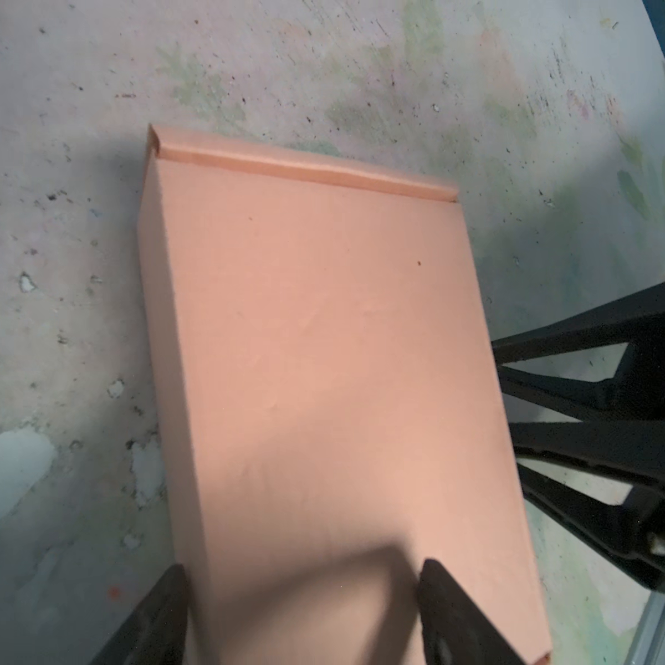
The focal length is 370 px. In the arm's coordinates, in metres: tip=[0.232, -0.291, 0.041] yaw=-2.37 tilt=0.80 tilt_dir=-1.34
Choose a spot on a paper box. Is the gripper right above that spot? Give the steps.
Paper box: at (339, 458)
Going straight down, the gripper lands at: (297, 579)
Offset right in the picture: about 0.007 m
Offset up in the picture: about 0.027 m
Picture right, in the arm's axes = (cos(yaw), sin(yaw)) = (cos(-2.37), sin(-2.37)) = (-0.717, -0.697)
Picture up, in the arm's axes = (-sin(yaw), cos(yaw)) = (0.697, -0.717)
Move = offset right * picture right + offset up * picture up = 0.007 * (-0.717, -0.697) + 0.027 * (0.697, -0.717) = (0.014, -0.024) m
Goal = tip + move = (0.232, -0.291) + (0.014, -0.024) = (0.246, -0.315) m
Length of the move = sqrt(0.014^2 + (-0.024)^2) = 0.028 m
Lined up (within 0.02 m)? 0.028 >= 0.02, so no
